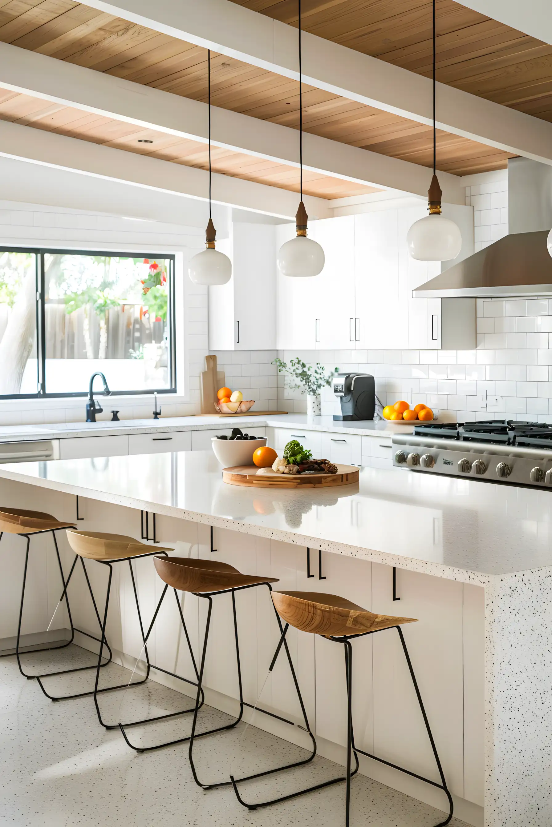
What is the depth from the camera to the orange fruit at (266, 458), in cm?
377.3
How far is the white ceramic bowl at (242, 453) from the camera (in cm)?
388.7
